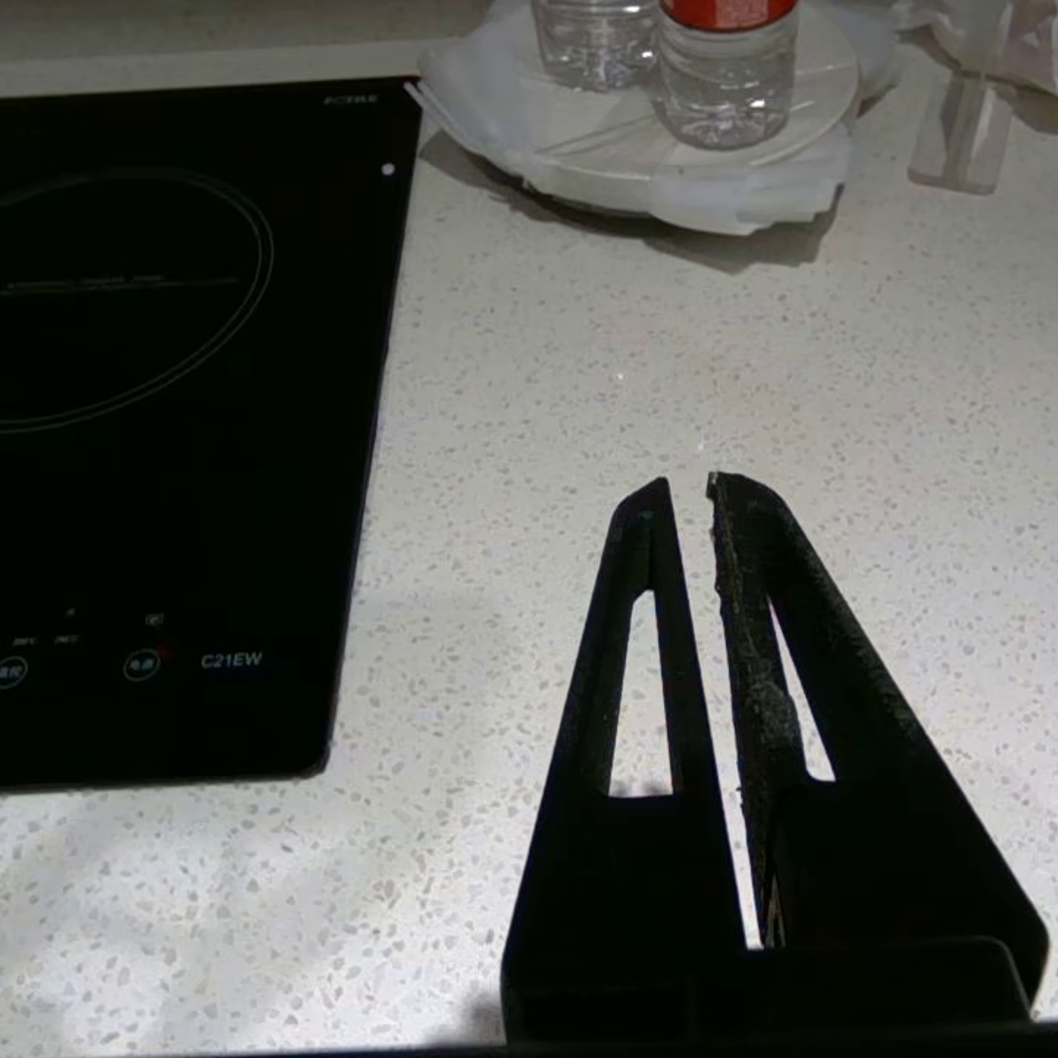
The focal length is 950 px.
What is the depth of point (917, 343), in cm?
42.2
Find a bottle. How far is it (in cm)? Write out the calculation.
Location: (716, 63)
Edges: (659, 74), (794, 74)
Apparent span = 794 - 659 = 135 px
Physical span ~ 6.3 cm
Depth = focal length * physical span / apparent span = 950 * 6.3 / 135 = 44.3 cm
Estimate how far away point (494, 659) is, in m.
0.335
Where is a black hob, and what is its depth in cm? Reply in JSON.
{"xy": [36, 384], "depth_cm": 41.4}
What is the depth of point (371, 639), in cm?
34.1
